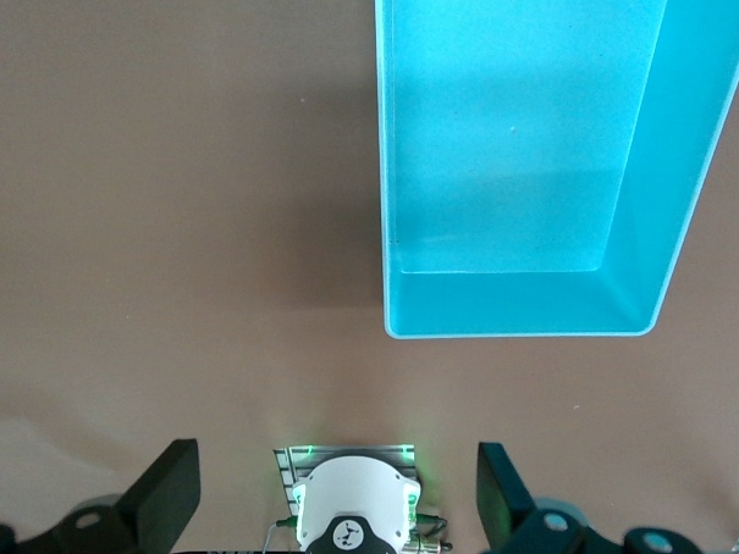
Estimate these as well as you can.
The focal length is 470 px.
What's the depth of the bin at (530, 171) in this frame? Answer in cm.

44.8 cm from the camera.

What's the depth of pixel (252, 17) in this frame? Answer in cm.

39.2 cm from the camera.

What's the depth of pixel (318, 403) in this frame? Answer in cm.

61.7 cm from the camera.

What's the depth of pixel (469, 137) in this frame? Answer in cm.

43.5 cm from the camera.

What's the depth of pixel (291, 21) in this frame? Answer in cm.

39.2 cm from the camera.

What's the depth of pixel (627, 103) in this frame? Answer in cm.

41.2 cm from the camera.

